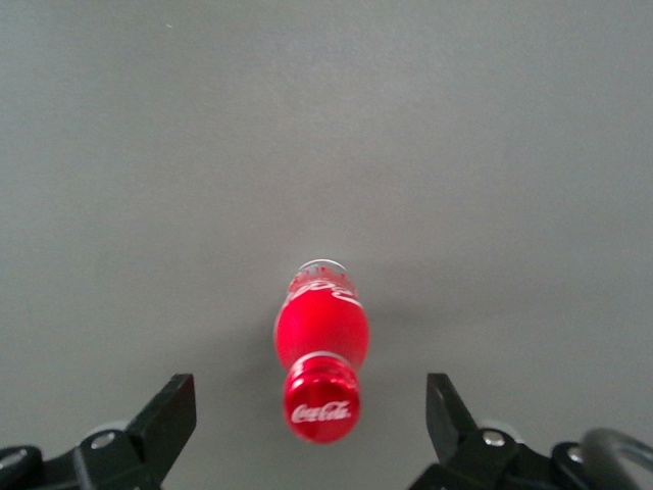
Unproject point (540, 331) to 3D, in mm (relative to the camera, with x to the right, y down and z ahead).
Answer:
(179, 74, 335)

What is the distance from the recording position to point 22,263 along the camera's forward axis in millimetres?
308

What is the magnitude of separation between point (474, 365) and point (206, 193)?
0.870 feet

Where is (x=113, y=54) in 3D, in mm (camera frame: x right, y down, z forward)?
(-165, -145, 295)

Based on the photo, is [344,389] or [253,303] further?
[253,303]

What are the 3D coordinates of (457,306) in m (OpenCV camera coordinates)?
(0.106, 0.051, 0.329)

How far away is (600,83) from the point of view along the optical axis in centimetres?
31.6

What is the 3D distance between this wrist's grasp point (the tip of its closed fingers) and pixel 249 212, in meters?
0.185

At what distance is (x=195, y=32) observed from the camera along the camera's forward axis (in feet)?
0.972

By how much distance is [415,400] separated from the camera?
33.5 cm

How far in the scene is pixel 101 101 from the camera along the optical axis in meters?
0.298

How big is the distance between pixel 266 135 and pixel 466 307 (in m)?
0.216

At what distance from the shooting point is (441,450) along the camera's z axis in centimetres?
11.4

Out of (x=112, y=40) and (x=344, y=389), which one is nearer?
(x=344, y=389)

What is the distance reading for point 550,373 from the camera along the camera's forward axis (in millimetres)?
339

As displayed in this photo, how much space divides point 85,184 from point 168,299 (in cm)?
11.1

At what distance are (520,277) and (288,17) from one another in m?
0.280

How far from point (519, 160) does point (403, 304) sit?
15.1 centimetres

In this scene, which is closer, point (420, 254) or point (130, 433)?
point (130, 433)

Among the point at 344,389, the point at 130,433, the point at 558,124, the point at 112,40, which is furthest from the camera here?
the point at 558,124

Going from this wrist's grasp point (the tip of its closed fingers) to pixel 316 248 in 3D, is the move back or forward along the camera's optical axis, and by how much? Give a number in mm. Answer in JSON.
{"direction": "forward", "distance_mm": 163}

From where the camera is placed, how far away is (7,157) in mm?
299

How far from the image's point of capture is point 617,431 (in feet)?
1.143

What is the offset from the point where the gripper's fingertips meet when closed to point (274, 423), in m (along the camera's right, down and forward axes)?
(-0.038, 0.097, 0.176)

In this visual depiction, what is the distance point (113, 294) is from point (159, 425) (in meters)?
0.235

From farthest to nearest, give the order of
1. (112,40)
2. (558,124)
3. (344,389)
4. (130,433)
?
1. (558,124)
2. (112,40)
3. (344,389)
4. (130,433)

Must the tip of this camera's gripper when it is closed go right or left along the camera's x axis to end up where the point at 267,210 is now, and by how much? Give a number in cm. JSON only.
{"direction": "left", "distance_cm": 4.1}
